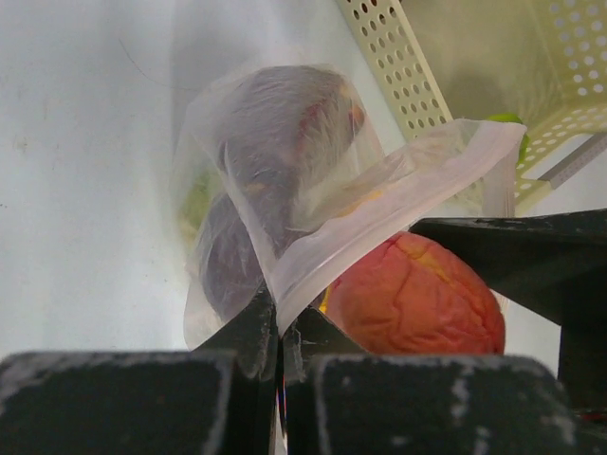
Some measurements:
Prompt: what depth is the point at x=593, y=78 at
Response: 41.4 cm.

Prompt: For this image, determine the depth of the point at x=247, y=312.
Response: 10.3 cm.

Prompt: Along the viewing direction, how far away is the point at x=195, y=76?
Response: 32.5 cm.

Prompt: What's the as-the-crow-flies distance from the point at x=308, y=296 to the point at x=593, y=78?
Response: 44.8 cm.

Prompt: What is the distance between the camera and the point at x=470, y=104?
Response: 41.3 cm.

Prompt: What's the spatial distance between the point at x=597, y=345 and the point at x=247, y=312?
Response: 13.7 cm.

Prompt: When you look at this photo, can you tell me which of the two, the point at x=552, y=148 or the point at x=308, y=296, is positioned farther away from the camera that took it?
Response: The point at x=552, y=148.

Prompt: What distance separates the point at x=597, y=345 from the camera?
Response: 15.6 cm.

